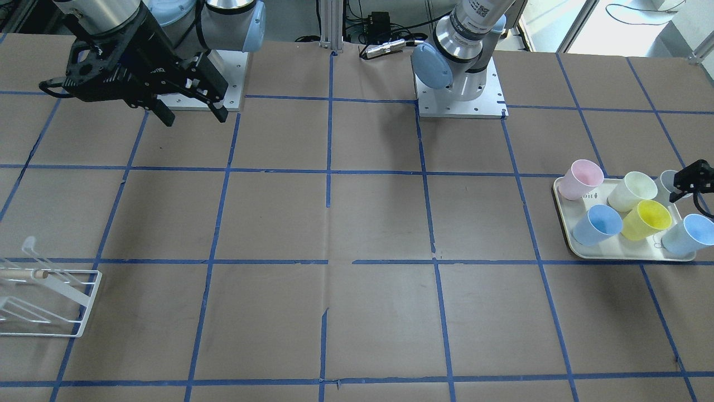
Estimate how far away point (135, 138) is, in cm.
99.3
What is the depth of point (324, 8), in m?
1.081
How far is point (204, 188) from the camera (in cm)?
93.3
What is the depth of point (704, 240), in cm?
84.5
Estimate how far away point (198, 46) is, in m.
0.954
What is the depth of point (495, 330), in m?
0.797
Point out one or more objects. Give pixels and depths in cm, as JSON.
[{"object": "white wire cup rack", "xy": [38, 298], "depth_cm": 78.1}]
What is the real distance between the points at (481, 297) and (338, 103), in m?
0.631
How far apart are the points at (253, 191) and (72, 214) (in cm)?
40.3
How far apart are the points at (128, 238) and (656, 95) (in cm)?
148.4
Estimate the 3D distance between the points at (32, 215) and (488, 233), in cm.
103.9
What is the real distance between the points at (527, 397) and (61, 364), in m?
0.880
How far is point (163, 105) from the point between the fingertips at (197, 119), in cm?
5.0
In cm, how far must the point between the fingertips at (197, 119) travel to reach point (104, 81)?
17.7
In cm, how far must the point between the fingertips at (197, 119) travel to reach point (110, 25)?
17.9
